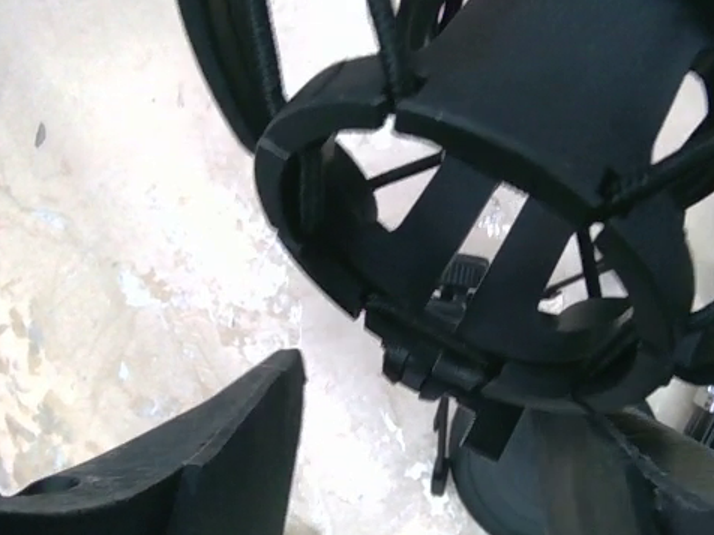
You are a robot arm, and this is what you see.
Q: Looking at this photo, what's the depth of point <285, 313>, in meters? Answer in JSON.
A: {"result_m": 0.371}
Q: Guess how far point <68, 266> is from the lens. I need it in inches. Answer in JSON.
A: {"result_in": 15.8}
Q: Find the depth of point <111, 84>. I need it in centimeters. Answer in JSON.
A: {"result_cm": 40.0}
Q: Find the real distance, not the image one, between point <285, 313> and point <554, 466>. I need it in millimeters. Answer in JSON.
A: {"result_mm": 267}
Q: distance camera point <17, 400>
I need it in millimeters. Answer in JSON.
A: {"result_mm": 406}
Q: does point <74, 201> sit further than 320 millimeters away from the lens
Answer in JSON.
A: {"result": true}
